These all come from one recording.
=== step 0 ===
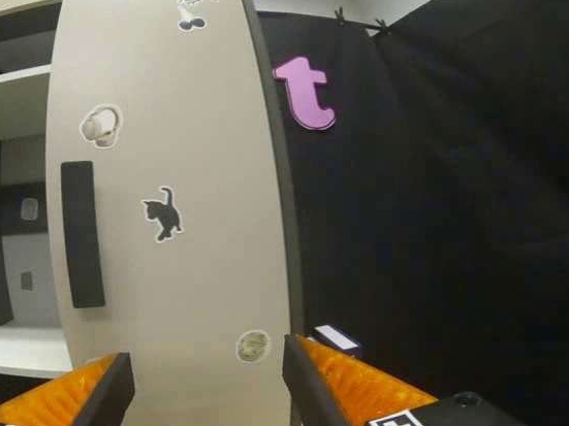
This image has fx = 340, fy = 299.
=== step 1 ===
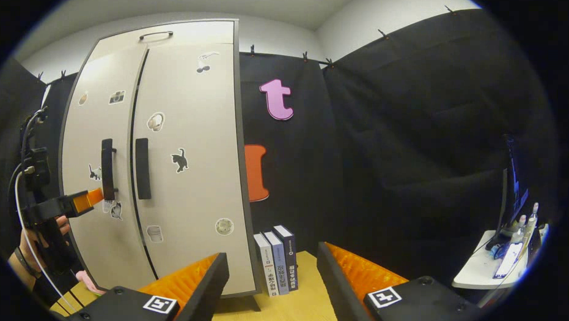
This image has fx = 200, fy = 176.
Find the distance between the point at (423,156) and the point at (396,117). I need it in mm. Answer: Straight line: 267 mm.
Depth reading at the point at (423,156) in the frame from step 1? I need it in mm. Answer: 782 mm or so.
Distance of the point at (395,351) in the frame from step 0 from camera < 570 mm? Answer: no
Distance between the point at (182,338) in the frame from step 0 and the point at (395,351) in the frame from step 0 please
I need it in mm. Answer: approx 970 mm
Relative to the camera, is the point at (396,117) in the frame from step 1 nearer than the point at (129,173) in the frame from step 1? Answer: no
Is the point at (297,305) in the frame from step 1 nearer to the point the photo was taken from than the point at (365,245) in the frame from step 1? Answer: yes
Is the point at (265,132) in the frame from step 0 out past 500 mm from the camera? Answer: no
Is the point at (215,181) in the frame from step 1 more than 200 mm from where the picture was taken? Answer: yes
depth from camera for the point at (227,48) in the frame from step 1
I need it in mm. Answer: It's about 464 mm away.
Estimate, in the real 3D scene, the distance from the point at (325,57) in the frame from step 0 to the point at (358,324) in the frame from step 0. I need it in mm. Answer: About 1012 mm, straight-line.
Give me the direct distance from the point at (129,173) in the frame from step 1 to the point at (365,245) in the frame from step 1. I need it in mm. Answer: Approximately 1245 mm.
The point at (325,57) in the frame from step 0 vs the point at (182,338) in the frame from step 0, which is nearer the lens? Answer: Should be the point at (182,338) in the frame from step 0.
